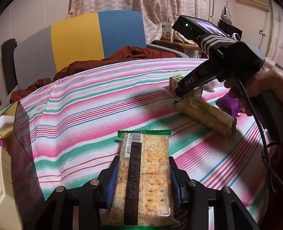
pixel x=184, y=130 depth from viewpoint: 0.162 meters
the purple packet @ x=229, y=104 depth from viewpoint: 0.192 meters
the striped tablecloth @ x=85, y=108 depth from viewpoint: 0.203 meters
